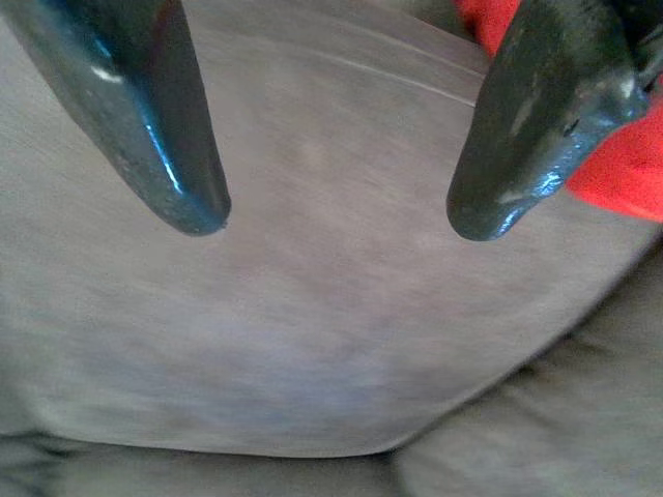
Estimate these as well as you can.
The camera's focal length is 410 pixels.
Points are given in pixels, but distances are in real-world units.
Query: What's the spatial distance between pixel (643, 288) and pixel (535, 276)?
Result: Roughly 8.9 cm
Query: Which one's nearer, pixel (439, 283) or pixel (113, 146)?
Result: Pixel (113, 146)
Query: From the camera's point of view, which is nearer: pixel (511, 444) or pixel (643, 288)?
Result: Pixel (643, 288)
